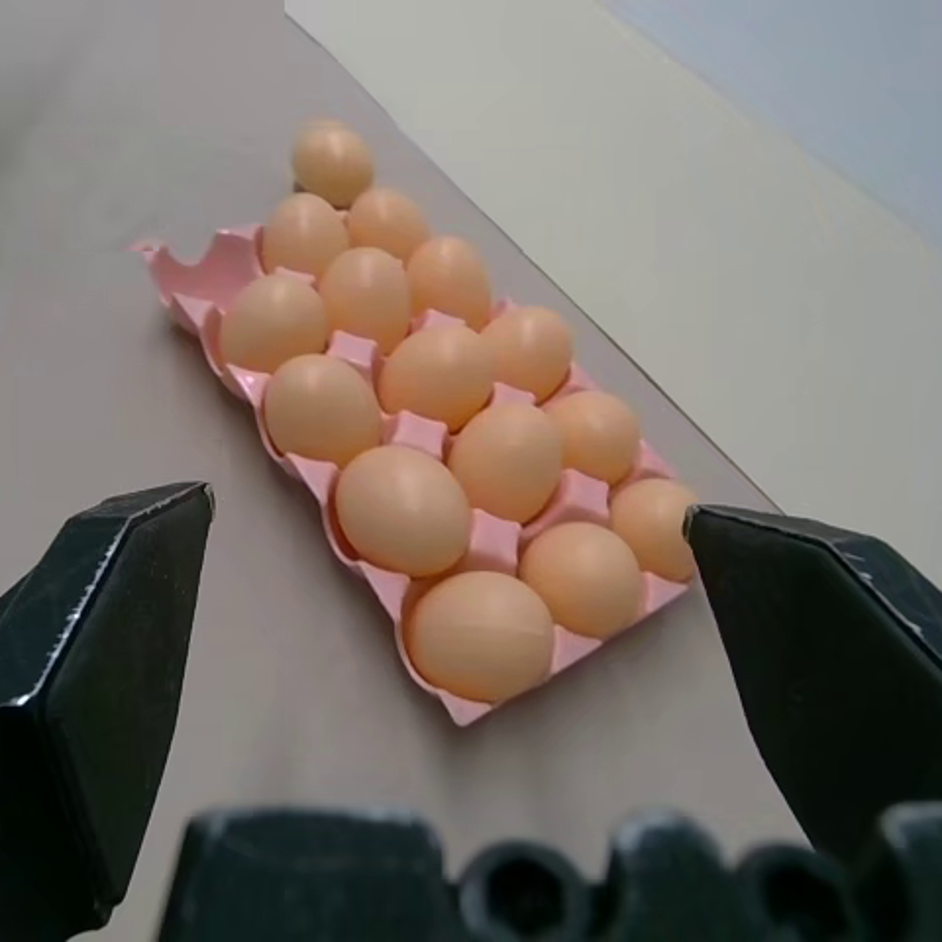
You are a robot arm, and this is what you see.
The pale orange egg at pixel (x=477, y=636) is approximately 43mm in width.
